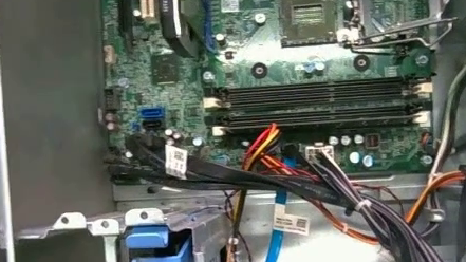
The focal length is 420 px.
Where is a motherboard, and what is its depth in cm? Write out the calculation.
Location: (239, 34)
Edges: (105, 54), (431, 54)
Span in the image = 431 - 105 = 326 px
Actual span ~ 24.2 cm
Distance = focal length * actual span / span in the image = 420 * 24.2 / 326 = 31.2 cm
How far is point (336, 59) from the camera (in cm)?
30.7
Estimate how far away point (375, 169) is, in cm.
30.7
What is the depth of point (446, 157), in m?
0.294
